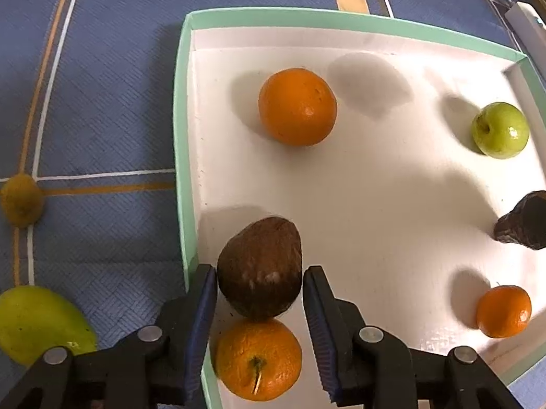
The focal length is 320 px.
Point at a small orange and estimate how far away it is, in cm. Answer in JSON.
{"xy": [298, 107], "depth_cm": 13.9}
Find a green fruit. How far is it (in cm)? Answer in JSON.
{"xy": [499, 129], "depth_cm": 15.6}
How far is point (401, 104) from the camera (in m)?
0.183
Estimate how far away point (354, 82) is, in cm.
18.3
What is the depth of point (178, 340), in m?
0.075
